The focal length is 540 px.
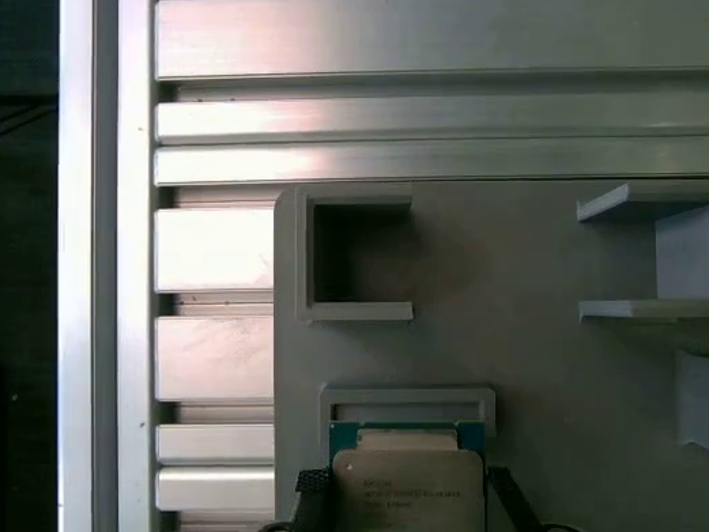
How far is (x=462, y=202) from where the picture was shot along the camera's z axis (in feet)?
0.630

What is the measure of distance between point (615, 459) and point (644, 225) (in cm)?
8.3

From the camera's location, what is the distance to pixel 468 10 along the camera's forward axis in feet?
0.661

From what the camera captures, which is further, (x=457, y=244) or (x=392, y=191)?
(x=457, y=244)

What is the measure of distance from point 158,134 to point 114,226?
0.127 ft

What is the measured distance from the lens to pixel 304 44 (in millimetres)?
205

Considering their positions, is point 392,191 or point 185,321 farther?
point 185,321

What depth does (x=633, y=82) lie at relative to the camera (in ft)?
0.648

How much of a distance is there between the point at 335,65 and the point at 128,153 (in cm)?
8.4

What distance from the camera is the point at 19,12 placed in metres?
1.140

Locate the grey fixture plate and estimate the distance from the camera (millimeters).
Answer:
(554, 357), 186 millimeters

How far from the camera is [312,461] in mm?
187

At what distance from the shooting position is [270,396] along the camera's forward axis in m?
0.198

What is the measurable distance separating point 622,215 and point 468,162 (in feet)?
0.185

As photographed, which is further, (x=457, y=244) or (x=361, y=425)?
(x=457, y=244)

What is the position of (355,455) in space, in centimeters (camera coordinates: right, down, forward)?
(0.0, 5.3, 14.9)

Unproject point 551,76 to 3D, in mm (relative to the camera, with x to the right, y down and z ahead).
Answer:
(74, -70, 199)

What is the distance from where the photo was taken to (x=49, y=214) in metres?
1.094
